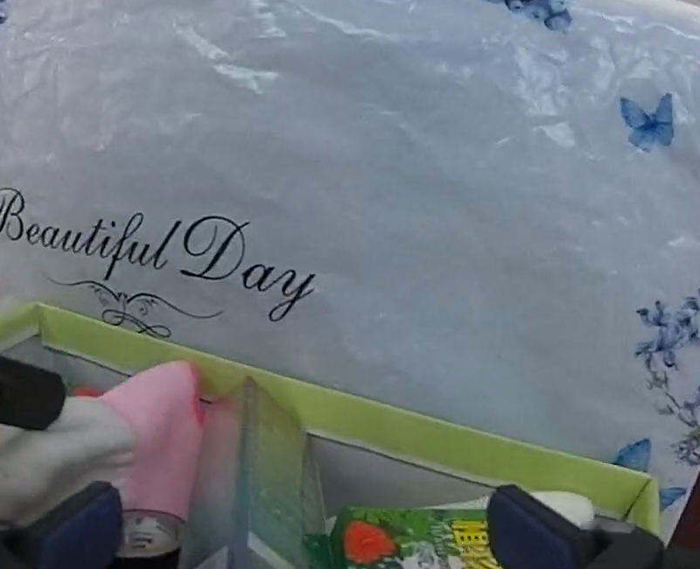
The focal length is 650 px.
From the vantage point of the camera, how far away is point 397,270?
0.22 m

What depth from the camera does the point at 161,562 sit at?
154 millimetres

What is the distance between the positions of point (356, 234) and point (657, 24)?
126 mm

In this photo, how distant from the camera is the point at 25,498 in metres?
0.15

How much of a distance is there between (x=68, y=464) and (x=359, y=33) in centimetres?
16.4

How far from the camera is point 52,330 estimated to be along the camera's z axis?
0.28 meters

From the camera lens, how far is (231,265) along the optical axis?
24.3 centimetres

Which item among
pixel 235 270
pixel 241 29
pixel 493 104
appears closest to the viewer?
pixel 493 104

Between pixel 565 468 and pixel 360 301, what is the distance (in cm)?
9.4

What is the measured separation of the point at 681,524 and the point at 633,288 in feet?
0.31

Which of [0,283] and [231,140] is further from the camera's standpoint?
[0,283]

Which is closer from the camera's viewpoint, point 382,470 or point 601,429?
point 601,429

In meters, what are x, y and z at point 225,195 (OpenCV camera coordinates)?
(-0.046, -0.033, 0.237)

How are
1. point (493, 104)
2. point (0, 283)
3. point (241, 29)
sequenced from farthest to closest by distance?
point (0, 283)
point (241, 29)
point (493, 104)

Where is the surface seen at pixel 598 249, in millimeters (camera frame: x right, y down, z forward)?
(81, -12, 200)

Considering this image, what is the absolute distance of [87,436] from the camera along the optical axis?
6.91 inches

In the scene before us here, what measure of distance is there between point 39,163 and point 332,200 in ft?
0.45

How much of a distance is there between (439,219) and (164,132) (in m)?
0.11

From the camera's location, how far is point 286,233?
23.3cm

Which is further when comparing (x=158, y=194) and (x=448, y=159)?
(x=158, y=194)

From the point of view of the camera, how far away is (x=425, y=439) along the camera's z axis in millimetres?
228

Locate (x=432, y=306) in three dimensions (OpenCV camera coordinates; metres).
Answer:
(0.028, 0.007, 0.222)

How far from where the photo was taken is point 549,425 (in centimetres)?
21.8
